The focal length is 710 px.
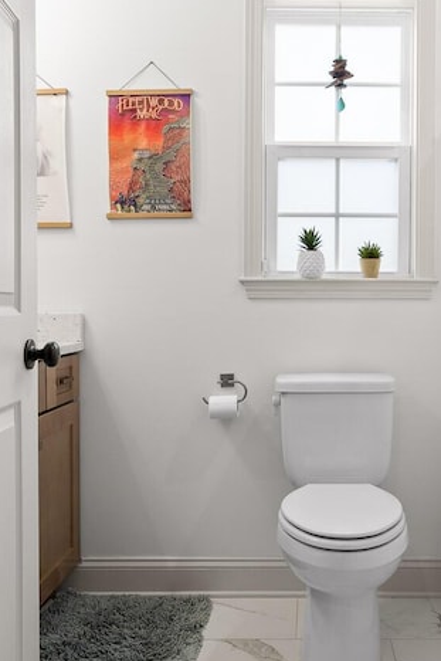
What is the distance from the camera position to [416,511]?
7.83 ft

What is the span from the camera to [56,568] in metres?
2.26

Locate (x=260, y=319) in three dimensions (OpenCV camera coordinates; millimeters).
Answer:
(142, -36, 2447)

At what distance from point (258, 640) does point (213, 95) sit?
5.78 feet

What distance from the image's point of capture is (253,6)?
2.43 m

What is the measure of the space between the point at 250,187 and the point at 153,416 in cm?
85

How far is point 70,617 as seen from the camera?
7.49 feet

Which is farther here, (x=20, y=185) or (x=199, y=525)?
(x=199, y=525)

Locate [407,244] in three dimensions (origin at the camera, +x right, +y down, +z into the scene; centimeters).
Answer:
(66, -30, 246)

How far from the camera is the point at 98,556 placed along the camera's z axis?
253 cm

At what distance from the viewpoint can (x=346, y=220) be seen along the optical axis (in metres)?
2.51

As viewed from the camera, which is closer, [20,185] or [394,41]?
[20,185]

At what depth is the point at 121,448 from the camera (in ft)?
8.25

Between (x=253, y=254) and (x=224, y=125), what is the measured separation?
449 mm

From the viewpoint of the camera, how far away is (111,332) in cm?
251

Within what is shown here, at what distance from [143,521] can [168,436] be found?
31cm

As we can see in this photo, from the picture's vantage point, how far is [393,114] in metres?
2.50

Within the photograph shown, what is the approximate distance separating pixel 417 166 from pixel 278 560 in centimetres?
144

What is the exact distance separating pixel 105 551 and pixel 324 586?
1.03 m

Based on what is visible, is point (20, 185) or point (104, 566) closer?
point (20, 185)

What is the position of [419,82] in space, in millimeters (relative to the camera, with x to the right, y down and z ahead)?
(677, -841, 2381)
